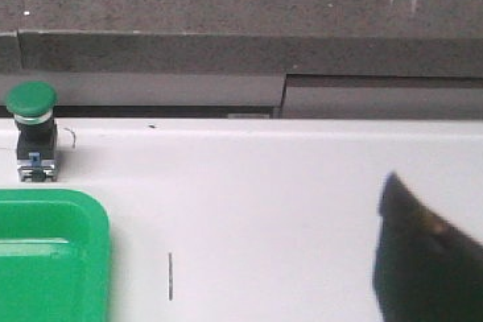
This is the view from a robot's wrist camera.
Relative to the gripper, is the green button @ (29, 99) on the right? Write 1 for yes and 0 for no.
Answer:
0
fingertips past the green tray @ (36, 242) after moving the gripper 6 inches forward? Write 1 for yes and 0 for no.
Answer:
0
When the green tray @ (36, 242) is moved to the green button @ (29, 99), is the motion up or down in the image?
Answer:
up
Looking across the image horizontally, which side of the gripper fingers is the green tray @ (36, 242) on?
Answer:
left
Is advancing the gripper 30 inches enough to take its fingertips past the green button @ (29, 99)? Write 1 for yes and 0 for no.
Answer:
1
